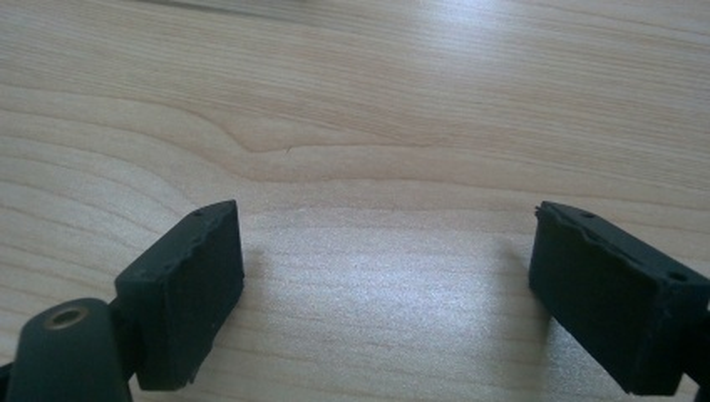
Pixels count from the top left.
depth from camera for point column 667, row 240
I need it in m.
0.111 metres
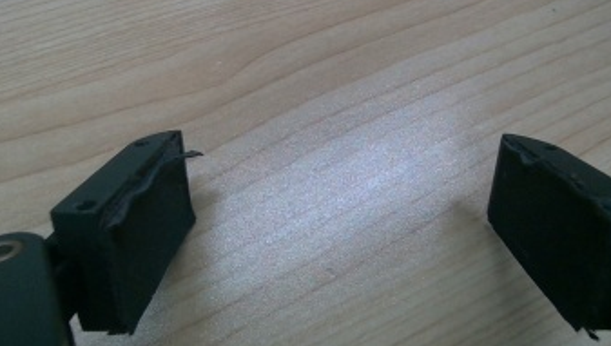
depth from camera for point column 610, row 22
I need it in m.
0.140 metres
